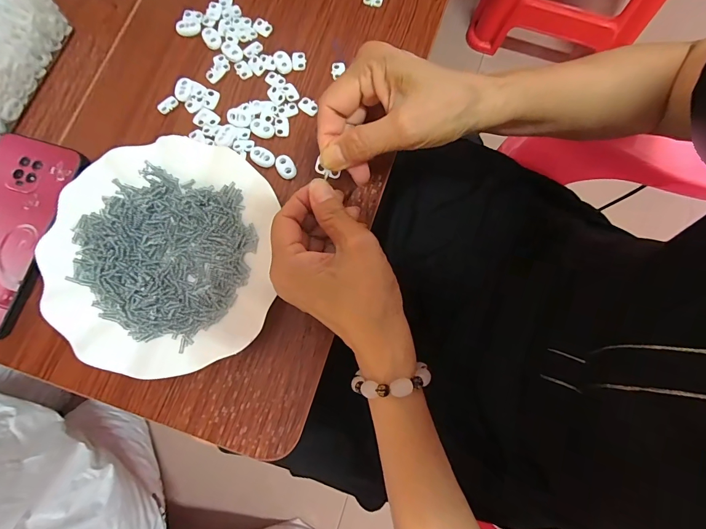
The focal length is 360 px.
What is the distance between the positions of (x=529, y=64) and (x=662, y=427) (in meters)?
0.936

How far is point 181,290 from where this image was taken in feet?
0.934

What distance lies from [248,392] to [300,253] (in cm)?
13.1

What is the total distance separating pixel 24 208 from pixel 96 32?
18.6 cm

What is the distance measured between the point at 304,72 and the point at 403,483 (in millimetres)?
350

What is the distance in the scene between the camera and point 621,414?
1.115 ft

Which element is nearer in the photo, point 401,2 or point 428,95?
point 428,95

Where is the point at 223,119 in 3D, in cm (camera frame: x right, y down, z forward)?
(-11.7, -13.1, 32.4)

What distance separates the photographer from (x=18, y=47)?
306 mm

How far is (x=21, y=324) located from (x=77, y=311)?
0.053m

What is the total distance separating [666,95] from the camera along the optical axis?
0.295m

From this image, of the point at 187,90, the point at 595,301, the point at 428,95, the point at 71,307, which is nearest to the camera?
the point at 428,95

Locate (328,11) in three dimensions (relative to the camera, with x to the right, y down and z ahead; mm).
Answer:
(-24, -248, 350)

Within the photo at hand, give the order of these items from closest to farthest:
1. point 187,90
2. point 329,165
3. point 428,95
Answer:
1. point 428,95
2. point 329,165
3. point 187,90

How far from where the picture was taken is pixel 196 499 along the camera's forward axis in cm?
72.9

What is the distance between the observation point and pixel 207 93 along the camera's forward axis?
0.328 m

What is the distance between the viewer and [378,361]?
219 millimetres

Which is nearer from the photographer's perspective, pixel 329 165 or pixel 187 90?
pixel 329 165

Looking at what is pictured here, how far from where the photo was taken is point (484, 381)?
390 mm

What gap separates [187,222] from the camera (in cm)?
29.3

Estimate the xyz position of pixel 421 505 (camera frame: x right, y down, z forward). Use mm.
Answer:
(43, 153, 226)

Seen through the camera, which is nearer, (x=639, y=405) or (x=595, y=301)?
(x=639, y=405)

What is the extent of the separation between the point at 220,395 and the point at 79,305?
12.9 centimetres
